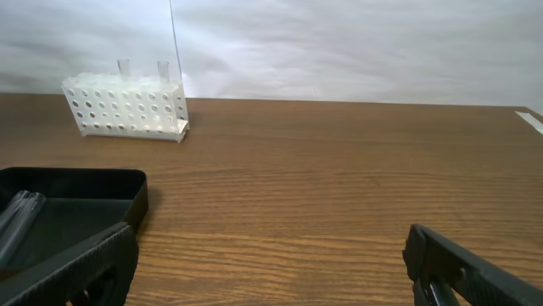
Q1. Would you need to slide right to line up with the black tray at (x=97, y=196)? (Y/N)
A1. N

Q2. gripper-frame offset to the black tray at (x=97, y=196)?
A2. left: 22.0 cm; down: 13.5 cm; forward: 20.2 cm

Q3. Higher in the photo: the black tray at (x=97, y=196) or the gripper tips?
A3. the black tray at (x=97, y=196)

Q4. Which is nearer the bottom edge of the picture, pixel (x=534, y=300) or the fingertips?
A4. pixel (x=534, y=300)

